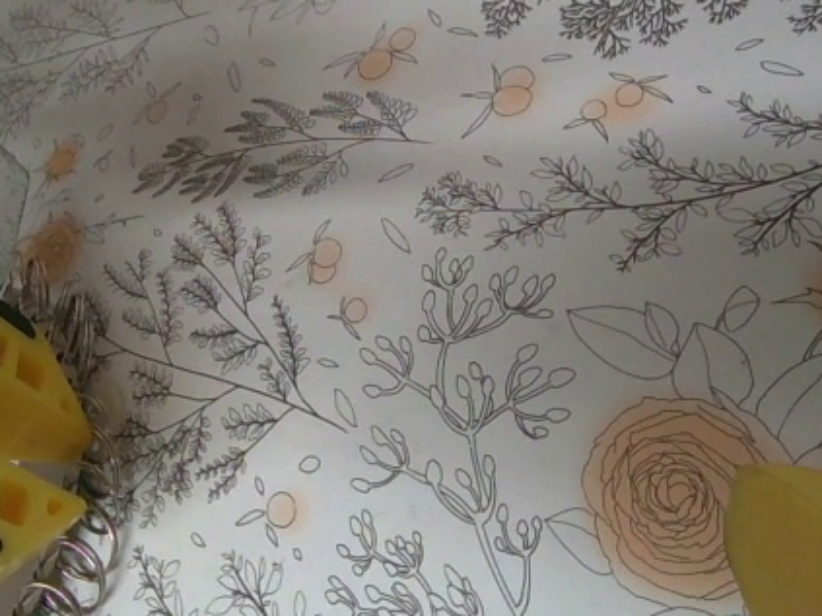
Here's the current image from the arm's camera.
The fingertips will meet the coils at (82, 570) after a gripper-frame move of 7.9 centimetres to the left, 11.6 centimetres down and 8.8 centimetres forward.
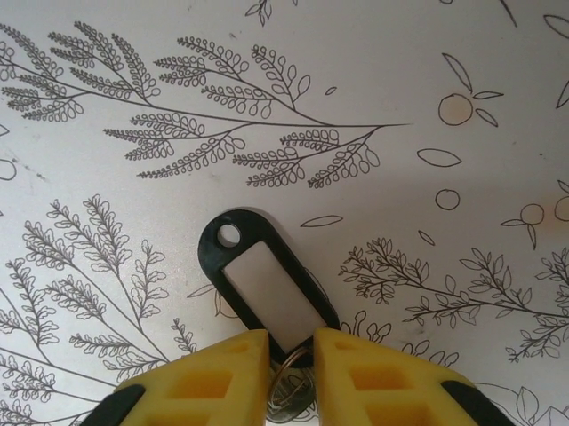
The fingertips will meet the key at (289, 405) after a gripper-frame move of 0.1 centimetres to the left, 2.2 centimetres down and 0.2 centimetres back.
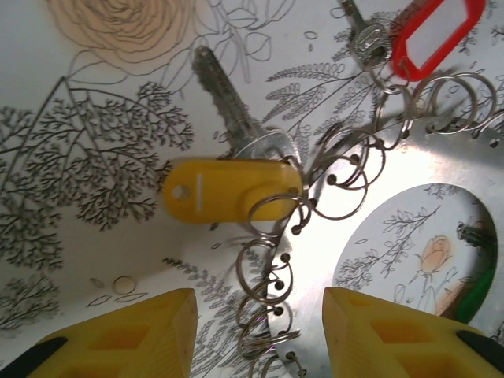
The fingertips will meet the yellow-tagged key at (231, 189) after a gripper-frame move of 1.0 centimetres to the left, 2.6 centimetres up and 2.5 centimetres forward.
